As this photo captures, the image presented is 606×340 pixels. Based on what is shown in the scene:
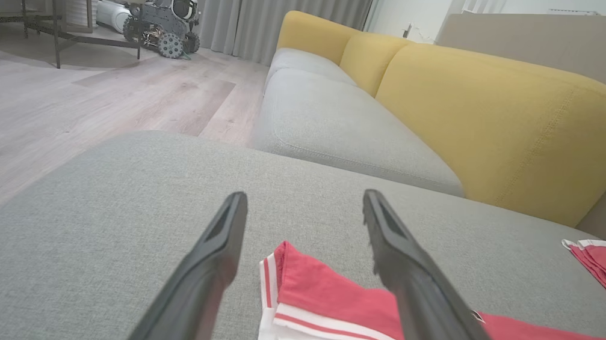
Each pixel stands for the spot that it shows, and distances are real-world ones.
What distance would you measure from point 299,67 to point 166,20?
163.2 centimetres

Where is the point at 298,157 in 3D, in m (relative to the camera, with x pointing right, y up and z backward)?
(-0.010, 0.028, -0.682)

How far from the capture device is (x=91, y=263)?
0.769ft

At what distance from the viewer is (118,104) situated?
1.409m

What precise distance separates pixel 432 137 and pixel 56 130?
1370 mm

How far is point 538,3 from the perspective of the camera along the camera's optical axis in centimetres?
144.5

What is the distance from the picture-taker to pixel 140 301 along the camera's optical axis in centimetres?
21.8

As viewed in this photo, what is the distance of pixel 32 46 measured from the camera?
178.0cm

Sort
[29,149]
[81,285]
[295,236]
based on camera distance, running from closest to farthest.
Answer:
[81,285], [295,236], [29,149]

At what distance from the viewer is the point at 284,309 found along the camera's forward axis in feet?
0.732

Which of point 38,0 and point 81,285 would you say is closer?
point 81,285

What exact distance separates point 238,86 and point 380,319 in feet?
7.596

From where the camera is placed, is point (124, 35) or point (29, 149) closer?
point (29, 149)

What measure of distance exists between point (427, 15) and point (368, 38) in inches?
16.24

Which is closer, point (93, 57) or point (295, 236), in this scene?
point (295, 236)

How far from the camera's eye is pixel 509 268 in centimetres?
37.5

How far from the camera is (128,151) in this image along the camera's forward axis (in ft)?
1.348

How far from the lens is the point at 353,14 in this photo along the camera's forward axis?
3.447 meters

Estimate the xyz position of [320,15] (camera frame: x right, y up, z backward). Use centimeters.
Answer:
(20.1, 179.2, -341.6)

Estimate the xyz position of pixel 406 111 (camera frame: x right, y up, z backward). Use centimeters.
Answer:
(45.6, 25.9, -130.2)

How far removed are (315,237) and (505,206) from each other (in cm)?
66.2

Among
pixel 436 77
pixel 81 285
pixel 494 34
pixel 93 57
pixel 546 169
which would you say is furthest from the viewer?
pixel 93 57

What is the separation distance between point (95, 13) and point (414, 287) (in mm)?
3599
